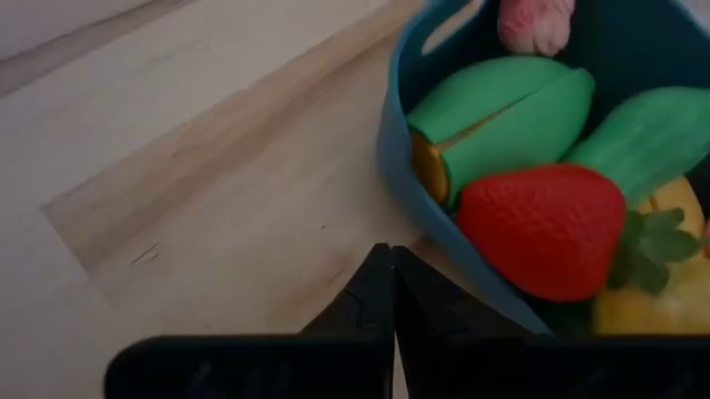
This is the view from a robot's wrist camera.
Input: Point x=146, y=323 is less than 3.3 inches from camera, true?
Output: no
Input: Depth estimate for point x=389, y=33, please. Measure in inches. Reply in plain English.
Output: From where the picture was taken, point x=389, y=33 is about 6.7 inches away.
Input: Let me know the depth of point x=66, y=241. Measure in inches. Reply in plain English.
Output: Along the camera's viewing axis, point x=66, y=241 is 4.9 inches out.
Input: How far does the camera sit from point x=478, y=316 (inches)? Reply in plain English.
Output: In camera coordinates, point x=478, y=316 has a depth of 2.5 inches.
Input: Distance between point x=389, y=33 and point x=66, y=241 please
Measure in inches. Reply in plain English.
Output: The segment joining point x=389, y=33 and point x=66, y=241 has a length of 6.2 inches.
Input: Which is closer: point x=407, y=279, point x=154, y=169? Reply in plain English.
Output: Looking at point x=407, y=279 and point x=154, y=169, what sits nearer the lens is point x=407, y=279.
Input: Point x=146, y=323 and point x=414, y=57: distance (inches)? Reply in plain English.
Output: Point x=146, y=323 and point x=414, y=57 are 5.1 inches apart.
